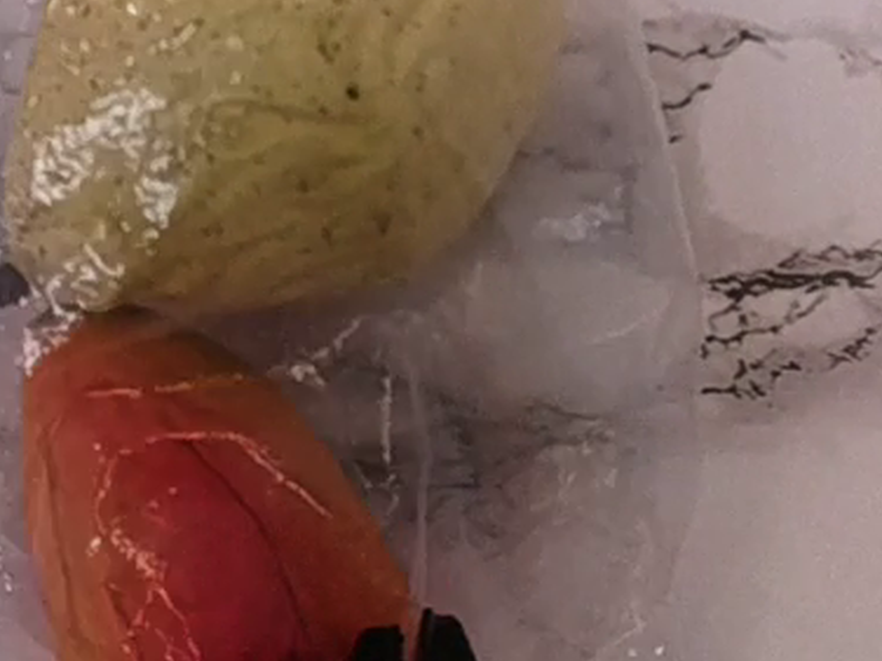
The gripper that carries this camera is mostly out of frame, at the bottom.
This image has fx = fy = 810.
How far in front of the tool tip does the cream speckled pear at (x=301, y=36) sit along the gripper's pointing direction, ignoring sideways offset?
(A) 36 millimeters (B) 17 millimeters (C) 8 millimeters
=> A
How much up or down, in tool terms, separates the jaws' aim from the red fruit at (x=212, y=559) (mm)?
=> 19 millimeters up
Going by the picture from the wrist, should the gripper shift up or shift down to point at the cream speckled pear at (x=301, y=36)?
(A) up (B) down
=> A
Please report the left/right offset of the cream speckled pear at (x=301, y=36) from the gripper. Measure in mm.
=> 13 millimeters to the left
Could you work out how far sideways the hand must move to line up with the red fruit at (x=212, y=559)?
(A) 22 millimeters to the left (B) 22 millimeters to the right
=> A
